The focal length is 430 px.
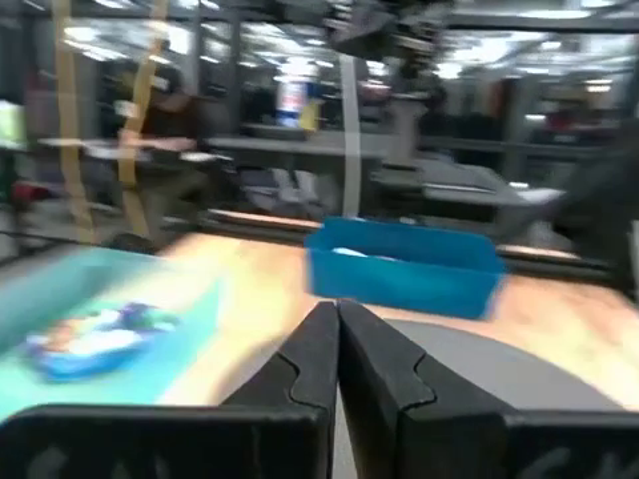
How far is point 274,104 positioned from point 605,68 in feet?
10.082

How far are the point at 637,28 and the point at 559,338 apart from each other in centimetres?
376.6

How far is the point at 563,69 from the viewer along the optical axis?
344.1cm

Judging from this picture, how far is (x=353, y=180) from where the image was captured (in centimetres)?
104.6

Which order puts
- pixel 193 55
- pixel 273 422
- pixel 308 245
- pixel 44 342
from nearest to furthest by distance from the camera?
pixel 273 422 < pixel 44 342 < pixel 308 245 < pixel 193 55

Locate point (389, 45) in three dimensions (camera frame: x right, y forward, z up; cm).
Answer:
(8.8, 56.0, 24.8)

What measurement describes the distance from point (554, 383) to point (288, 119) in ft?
3.941

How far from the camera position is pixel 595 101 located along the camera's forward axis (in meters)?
3.437

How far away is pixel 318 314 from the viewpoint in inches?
3.73

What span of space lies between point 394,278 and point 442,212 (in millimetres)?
547

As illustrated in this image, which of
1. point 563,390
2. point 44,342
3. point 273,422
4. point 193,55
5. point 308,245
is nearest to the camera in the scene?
point 273,422

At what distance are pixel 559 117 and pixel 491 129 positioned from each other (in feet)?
1.614

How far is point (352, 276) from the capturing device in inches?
22.42

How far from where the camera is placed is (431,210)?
1.057 meters

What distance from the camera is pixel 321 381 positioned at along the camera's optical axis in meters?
0.065

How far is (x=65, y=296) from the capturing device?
0.469m

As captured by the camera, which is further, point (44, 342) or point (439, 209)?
point (439, 209)

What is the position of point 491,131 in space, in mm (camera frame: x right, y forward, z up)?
(1416, 3678, 896)

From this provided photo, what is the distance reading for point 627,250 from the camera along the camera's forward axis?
2.325 feet

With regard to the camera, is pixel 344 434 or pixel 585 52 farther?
pixel 585 52

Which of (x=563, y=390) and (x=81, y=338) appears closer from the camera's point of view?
(x=81, y=338)

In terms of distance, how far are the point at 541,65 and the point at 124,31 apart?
336.2cm

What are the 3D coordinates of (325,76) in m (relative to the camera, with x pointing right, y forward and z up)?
(0.017, 1.404, 0.528)
